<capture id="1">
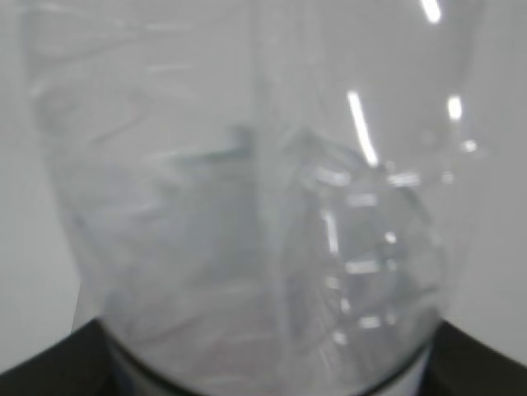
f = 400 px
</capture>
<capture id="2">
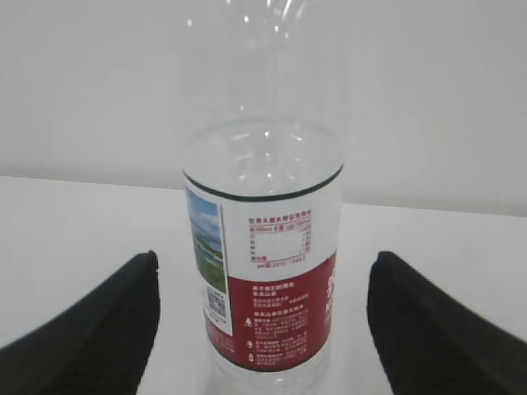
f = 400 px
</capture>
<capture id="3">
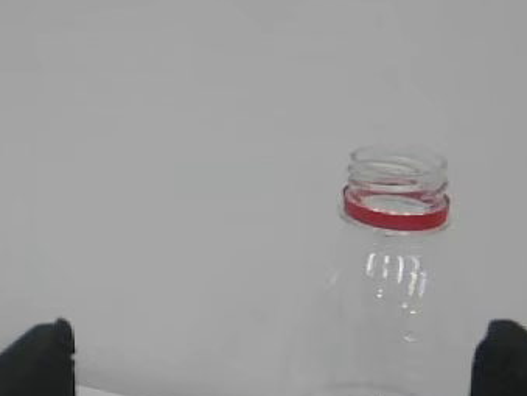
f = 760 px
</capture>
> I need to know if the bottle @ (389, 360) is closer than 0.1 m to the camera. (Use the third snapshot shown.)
No
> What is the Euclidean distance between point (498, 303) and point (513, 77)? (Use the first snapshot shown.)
~0.201 m
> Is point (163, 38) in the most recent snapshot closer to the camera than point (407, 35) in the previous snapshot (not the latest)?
No
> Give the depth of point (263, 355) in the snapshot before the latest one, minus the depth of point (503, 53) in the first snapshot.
-0.211 m
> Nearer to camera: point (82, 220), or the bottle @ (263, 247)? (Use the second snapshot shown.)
The bottle @ (263, 247)
